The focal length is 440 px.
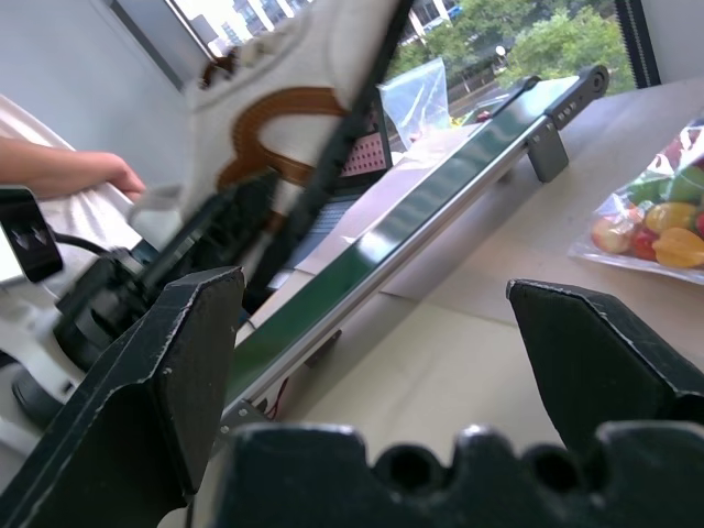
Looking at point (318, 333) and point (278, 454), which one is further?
point (318, 333)

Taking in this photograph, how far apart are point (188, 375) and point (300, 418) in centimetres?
37.2

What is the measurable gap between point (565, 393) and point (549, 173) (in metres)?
0.452

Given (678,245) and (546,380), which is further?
(678,245)

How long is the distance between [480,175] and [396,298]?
0.155 m

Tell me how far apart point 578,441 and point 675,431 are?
1.08 inches

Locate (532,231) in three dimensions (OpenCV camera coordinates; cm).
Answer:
(18.7, -3.1, 43.1)

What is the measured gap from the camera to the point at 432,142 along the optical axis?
2.556 ft

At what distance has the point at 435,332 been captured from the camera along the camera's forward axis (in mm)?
402

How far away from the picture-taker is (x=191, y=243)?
177mm

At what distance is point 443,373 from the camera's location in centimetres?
35.9

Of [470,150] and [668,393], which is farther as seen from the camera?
[470,150]

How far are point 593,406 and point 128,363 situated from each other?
0.074 metres

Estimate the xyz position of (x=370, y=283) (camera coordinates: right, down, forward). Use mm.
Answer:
(24, 20, 414)

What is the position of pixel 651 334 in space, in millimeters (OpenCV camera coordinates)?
(48, 12, 68)

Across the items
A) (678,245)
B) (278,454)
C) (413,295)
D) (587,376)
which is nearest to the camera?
(278,454)

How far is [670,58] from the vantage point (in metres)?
0.706

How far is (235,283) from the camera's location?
0.327ft

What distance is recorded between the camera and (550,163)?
1.560 ft

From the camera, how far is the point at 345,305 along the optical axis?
1.339ft

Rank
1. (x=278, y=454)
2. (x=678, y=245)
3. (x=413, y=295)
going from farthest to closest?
(x=413, y=295) > (x=678, y=245) > (x=278, y=454)

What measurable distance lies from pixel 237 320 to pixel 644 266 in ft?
1.053

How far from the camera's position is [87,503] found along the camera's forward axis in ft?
0.175
